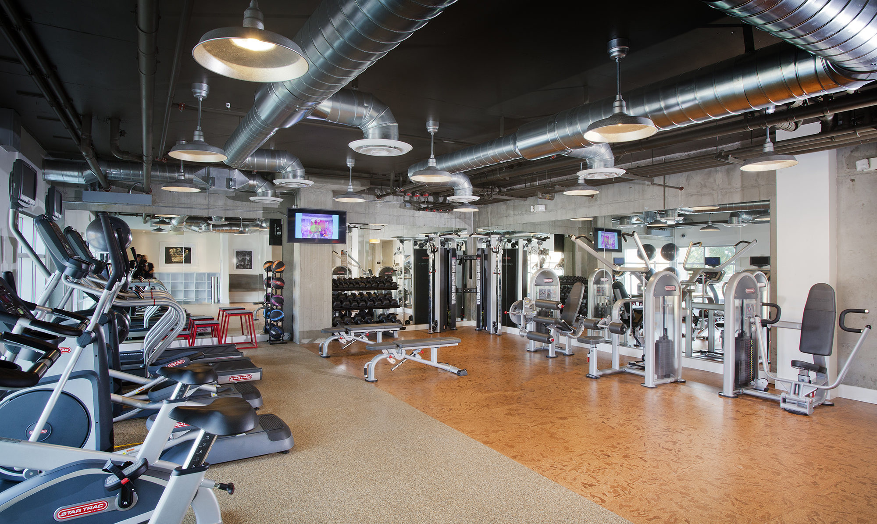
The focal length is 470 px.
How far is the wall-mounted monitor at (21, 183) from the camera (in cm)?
344.7
